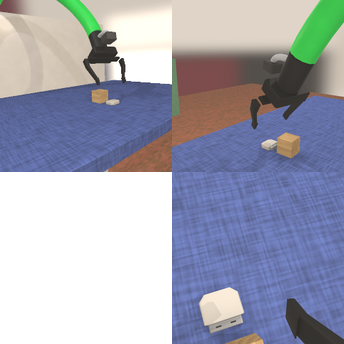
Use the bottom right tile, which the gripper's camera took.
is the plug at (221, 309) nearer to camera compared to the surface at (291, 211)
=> Yes
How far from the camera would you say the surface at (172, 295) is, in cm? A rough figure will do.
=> About 17 centimetres
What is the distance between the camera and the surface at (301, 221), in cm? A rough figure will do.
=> About 21 centimetres
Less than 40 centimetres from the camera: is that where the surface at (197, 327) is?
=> Yes
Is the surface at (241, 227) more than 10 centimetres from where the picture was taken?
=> Yes
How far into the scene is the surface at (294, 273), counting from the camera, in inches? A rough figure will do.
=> About 8 inches
